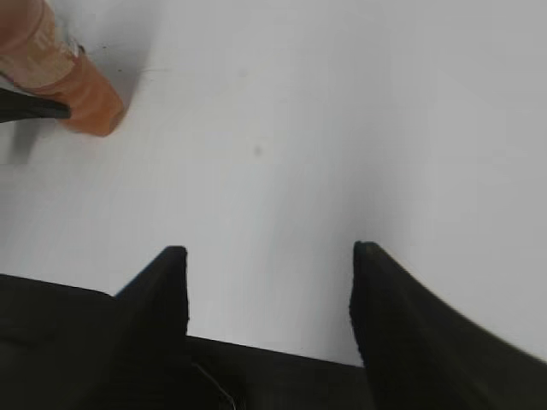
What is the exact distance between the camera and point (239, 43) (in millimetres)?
467

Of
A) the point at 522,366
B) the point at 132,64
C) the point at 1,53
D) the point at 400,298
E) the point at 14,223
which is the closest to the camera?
the point at 522,366

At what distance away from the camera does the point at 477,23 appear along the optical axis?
476 millimetres

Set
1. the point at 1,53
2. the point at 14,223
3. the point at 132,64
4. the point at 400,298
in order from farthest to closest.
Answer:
the point at 132,64
the point at 14,223
the point at 1,53
the point at 400,298

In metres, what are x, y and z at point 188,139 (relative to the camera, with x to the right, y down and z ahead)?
(-0.090, -0.052, 0.436)

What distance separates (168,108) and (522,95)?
0.377 meters

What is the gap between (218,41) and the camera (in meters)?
0.467

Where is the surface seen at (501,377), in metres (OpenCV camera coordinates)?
(0.033, 0.028, 0.062)

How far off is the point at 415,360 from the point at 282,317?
329mm

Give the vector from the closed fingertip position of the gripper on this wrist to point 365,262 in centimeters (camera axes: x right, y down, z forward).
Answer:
(2.4, -0.7, -1.7)

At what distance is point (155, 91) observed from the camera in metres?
0.449

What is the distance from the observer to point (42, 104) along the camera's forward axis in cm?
34.4

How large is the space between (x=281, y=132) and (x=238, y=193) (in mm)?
79

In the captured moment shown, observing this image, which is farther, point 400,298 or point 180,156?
point 180,156

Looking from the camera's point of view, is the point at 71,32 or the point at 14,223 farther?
the point at 71,32

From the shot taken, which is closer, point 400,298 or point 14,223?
point 400,298

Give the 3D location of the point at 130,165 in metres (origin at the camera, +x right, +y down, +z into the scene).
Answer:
(-0.147, -0.024, 0.427)

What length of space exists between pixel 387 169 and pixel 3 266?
1.256 feet

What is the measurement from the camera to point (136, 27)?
1.541 feet

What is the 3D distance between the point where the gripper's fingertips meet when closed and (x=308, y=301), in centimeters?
28.7

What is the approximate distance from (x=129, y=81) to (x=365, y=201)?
0.916 feet

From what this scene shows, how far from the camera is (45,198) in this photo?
41.6 cm

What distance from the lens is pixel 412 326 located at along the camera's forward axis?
7.8 centimetres

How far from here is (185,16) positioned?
47.5 centimetres

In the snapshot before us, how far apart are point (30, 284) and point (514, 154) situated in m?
0.496

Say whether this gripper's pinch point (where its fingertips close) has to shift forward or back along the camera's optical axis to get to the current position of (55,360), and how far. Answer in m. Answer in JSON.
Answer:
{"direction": "back", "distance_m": 0.053}

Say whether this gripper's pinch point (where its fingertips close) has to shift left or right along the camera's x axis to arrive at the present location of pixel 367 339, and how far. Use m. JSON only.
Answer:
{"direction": "right", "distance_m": 0.024}
